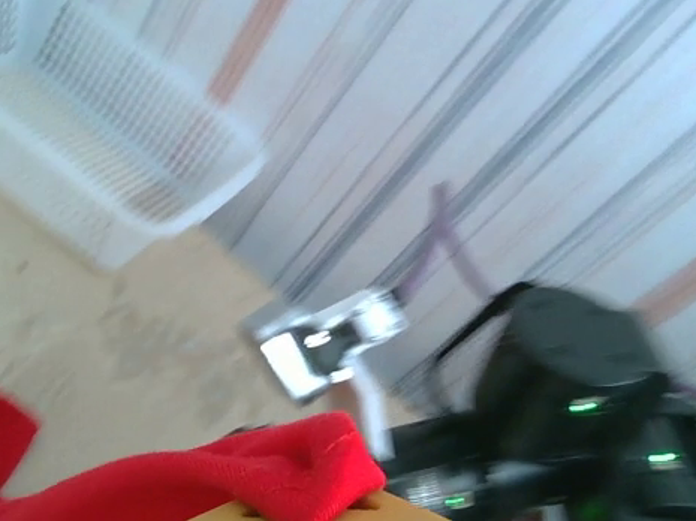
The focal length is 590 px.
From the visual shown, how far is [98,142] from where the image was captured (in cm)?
66.9

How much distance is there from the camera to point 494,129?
0.62 m

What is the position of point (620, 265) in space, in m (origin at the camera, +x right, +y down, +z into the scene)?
(0.287, 0.006, 0.638)

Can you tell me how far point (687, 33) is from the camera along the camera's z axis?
1.792 feet

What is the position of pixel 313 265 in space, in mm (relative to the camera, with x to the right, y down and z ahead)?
(-45, 7, 745)

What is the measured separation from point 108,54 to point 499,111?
0.45m

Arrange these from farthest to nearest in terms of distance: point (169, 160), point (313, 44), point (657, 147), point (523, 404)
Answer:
point (169, 160) > point (313, 44) > point (657, 147) > point (523, 404)

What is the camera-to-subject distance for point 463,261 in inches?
27.03

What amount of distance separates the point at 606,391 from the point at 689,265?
46.3 cm

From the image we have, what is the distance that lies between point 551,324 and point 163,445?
0.34 m

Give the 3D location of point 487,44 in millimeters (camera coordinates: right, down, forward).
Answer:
(135, -211, 593)

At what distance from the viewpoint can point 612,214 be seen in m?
0.62

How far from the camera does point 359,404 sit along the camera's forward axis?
25.3cm

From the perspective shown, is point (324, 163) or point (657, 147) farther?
point (324, 163)

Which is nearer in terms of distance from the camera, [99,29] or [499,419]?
[499,419]

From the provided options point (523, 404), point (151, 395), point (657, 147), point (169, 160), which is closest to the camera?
point (523, 404)

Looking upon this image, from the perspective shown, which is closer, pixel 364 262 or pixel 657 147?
pixel 657 147

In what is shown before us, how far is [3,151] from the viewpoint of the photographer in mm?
483

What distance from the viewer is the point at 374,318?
24.9cm

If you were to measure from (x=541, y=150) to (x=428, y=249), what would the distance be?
0.16 m

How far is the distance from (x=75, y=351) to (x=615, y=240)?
54.0 cm

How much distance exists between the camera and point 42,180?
1.598ft

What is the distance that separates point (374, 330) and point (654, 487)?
0.501ft
